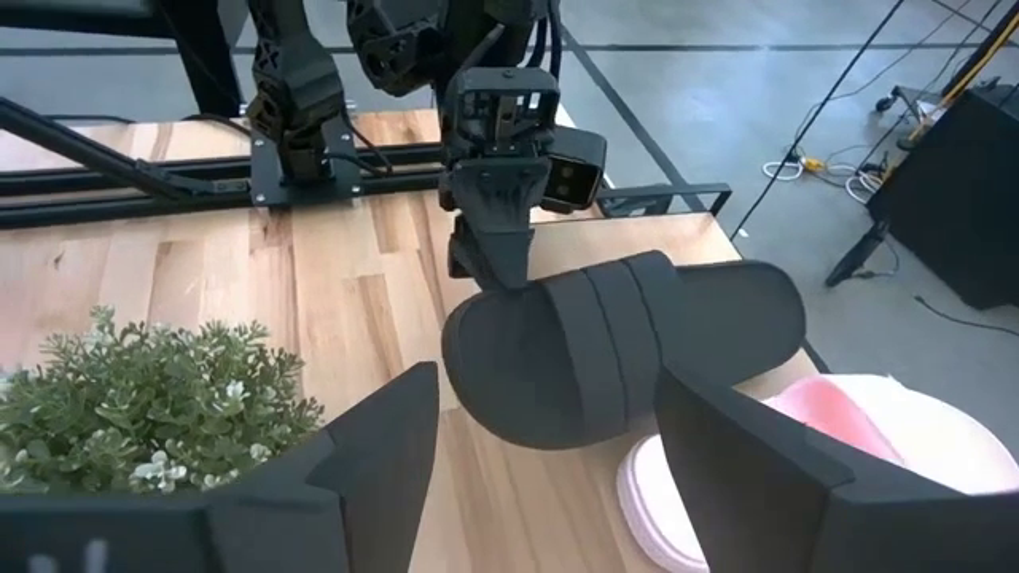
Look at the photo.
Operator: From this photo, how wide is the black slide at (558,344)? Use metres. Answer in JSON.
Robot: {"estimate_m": 0.10}
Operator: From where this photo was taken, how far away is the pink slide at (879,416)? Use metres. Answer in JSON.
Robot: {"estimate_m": 0.29}
